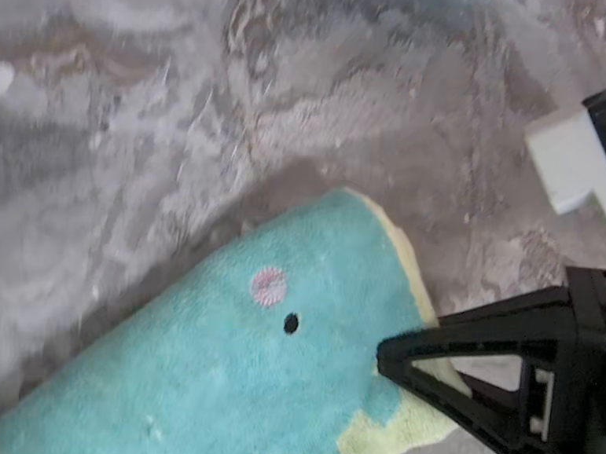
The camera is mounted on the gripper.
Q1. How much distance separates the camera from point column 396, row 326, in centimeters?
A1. 25.9 cm

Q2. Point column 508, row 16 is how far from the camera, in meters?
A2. 0.427 m

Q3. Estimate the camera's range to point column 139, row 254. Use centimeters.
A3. 20.5 cm

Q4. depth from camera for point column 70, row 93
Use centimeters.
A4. 19.2 cm

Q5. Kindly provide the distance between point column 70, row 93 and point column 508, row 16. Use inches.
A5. 13.8 in

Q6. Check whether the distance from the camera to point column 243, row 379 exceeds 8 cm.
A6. yep

